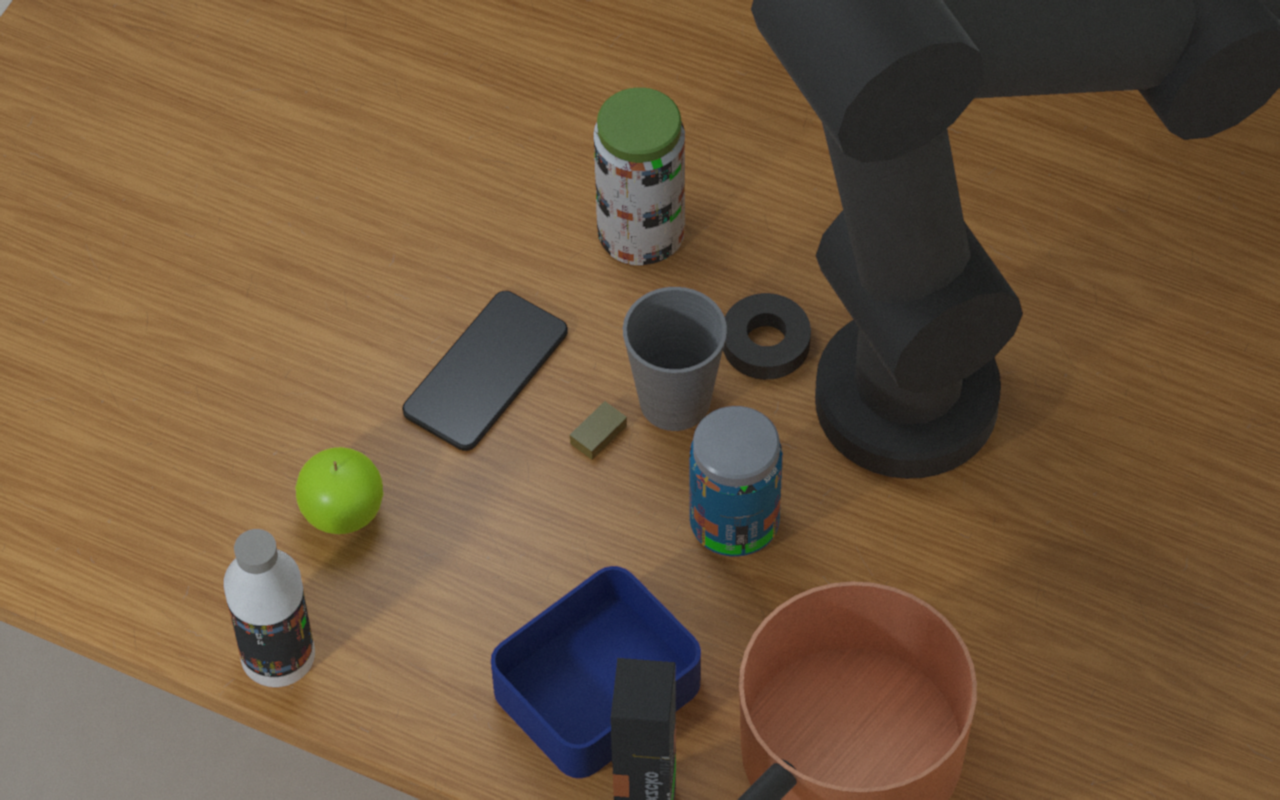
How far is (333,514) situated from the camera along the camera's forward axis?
8.260 ft

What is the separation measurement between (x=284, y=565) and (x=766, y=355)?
0.451 m

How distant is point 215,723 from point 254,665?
2.786 ft

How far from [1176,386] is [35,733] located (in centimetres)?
126.8

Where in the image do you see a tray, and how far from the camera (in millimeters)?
[579,663], 2494 millimeters

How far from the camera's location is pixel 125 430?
8.578 ft

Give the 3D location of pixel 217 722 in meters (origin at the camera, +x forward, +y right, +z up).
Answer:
(3.298, -0.419, -0.320)

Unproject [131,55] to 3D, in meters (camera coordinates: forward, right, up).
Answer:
(2.820, -0.431, 0.292)

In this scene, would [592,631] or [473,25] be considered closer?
[592,631]

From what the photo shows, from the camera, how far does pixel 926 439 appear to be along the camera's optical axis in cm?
256.1

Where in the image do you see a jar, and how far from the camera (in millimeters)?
[735,481], 2453 millimeters

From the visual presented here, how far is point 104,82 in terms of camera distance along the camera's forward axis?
9.200 ft

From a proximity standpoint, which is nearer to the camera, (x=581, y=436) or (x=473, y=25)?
(x=581, y=436)

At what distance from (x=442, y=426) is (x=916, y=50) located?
0.633m

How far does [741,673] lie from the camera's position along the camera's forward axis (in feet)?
7.821

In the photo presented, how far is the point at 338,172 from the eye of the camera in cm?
275.0

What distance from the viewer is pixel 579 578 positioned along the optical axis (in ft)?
8.325

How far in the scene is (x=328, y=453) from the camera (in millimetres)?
2533

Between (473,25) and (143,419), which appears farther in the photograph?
(473,25)
